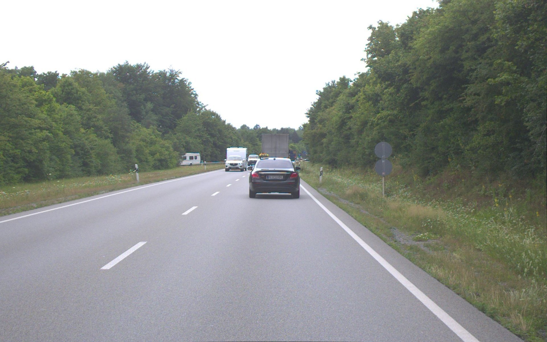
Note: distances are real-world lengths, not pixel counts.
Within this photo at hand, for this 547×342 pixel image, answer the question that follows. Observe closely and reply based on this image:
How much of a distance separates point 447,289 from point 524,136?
18792 millimetres

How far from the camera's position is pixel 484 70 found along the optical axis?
93.7 ft

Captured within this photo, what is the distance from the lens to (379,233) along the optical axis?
19.1 metres

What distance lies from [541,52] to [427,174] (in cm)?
2012

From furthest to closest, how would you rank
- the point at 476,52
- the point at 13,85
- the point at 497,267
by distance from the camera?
the point at 13,85, the point at 476,52, the point at 497,267

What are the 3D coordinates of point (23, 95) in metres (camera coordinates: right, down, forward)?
(-17.32, -4.97, 68.19)

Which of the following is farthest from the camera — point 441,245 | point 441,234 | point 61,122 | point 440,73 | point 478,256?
point 61,122

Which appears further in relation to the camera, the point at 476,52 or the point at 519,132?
the point at 476,52

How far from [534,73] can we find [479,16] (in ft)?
18.1

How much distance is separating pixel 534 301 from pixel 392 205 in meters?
18.9

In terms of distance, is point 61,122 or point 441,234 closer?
point 441,234

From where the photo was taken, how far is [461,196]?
34251 millimetres

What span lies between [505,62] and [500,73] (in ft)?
5.57

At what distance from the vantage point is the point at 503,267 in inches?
542

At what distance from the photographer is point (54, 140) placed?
71652mm

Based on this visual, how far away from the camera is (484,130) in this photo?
31550 mm

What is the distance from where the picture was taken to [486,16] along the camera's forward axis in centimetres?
2728

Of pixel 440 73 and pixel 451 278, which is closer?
pixel 451 278

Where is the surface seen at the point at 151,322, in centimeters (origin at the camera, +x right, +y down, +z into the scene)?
(-108, 139, 883)

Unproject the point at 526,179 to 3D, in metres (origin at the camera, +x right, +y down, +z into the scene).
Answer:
(7.57, 0.37, 28.99)

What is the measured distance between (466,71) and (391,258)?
19009 millimetres

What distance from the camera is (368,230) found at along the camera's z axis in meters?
19.7

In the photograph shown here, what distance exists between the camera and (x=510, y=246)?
530 inches
